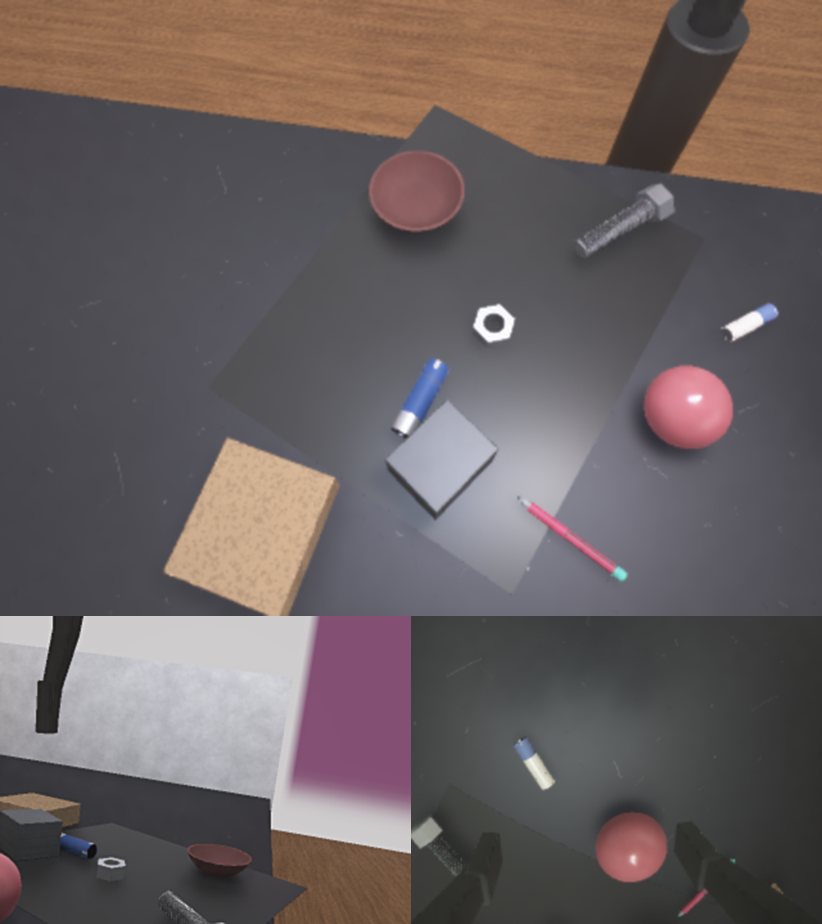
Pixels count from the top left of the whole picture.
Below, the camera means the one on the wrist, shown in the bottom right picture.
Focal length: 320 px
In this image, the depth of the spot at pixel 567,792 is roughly 312 mm.
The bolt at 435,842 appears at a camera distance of 290 mm.
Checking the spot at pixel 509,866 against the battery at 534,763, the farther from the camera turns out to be the spot at pixel 509,866.
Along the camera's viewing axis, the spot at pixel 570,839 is 330 mm out.
